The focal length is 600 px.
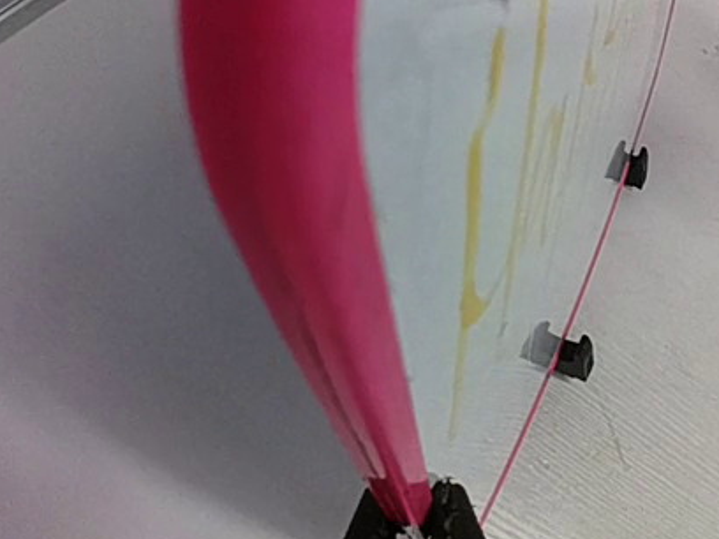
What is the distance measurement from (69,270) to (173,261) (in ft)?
0.19

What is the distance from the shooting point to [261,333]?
0.991 feet

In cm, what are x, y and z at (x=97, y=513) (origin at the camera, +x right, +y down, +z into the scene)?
(-12.3, 11.6, 25.0)

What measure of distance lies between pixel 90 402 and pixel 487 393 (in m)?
0.20

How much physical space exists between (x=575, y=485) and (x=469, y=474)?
0.06m

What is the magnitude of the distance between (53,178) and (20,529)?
0.614 ft

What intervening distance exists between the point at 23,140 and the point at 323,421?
236 millimetres

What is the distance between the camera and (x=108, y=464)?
261mm

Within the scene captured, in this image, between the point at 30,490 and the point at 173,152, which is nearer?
the point at 30,490

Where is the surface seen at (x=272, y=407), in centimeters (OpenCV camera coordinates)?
(-4.3, 6.8, 28.8)

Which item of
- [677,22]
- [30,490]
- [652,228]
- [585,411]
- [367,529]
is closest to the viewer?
[367,529]

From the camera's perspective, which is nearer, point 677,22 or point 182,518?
point 182,518

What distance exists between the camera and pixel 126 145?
1.074 ft

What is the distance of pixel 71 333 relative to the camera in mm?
280

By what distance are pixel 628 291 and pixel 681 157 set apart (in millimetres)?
145

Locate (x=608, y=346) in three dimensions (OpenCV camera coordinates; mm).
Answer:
(148, 49, 338)

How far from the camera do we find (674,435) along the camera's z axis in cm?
32.2

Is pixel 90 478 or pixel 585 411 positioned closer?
pixel 90 478

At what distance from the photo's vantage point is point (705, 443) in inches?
12.74

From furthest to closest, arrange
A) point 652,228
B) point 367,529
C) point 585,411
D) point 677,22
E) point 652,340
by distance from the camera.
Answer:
point 677,22 → point 652,228 → point 652,340 → point 585,411 → point 367,529

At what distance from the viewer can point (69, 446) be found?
0.26m

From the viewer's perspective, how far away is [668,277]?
0.37m

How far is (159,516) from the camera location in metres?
0.26
